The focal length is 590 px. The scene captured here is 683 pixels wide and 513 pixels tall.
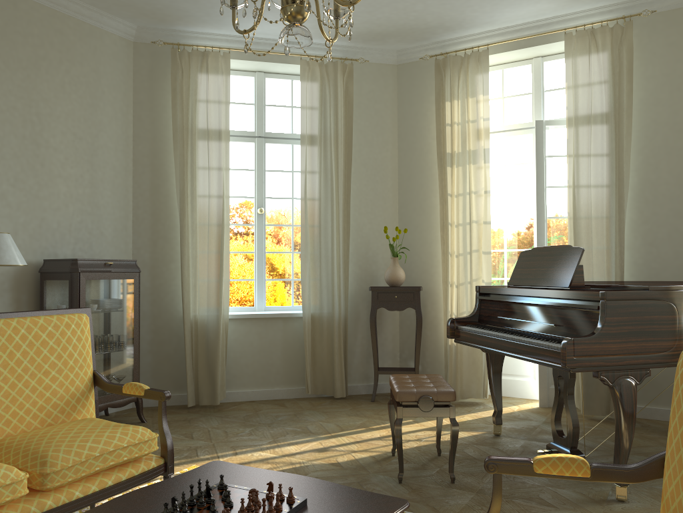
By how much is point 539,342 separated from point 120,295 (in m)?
3.28

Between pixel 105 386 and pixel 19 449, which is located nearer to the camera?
pixel 19 449

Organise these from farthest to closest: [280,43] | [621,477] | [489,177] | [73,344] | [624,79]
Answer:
[489,177]
[624,79]
[73,344]
[280,43]
[621,477]

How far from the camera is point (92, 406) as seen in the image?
302cm

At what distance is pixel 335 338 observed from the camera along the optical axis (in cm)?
587

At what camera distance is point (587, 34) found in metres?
5.19

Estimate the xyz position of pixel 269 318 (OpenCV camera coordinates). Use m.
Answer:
(-0.73, 0.62, 5.94)

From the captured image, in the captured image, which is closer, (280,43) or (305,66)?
(280,43)

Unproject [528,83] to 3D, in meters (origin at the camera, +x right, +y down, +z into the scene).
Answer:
(1.89, -1.74, 5.96)

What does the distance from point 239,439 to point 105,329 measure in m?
1.39

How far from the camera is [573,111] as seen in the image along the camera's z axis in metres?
5.24

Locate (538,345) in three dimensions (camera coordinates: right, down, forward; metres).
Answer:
(1.17, 0.53, 3.50)

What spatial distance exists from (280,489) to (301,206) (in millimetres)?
4112

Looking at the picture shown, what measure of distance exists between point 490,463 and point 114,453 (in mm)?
1599

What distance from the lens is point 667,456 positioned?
1572 mm

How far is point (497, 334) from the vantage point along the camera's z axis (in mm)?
3964

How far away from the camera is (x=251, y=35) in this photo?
582 cm

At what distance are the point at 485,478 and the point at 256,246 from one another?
137 inches

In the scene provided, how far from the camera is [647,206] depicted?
511cm

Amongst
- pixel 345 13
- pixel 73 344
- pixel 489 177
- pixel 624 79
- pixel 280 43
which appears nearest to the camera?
pixel 280 43

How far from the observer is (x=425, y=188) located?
6.16 m

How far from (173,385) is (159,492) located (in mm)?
3759

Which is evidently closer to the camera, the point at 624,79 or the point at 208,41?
the point at 624,79
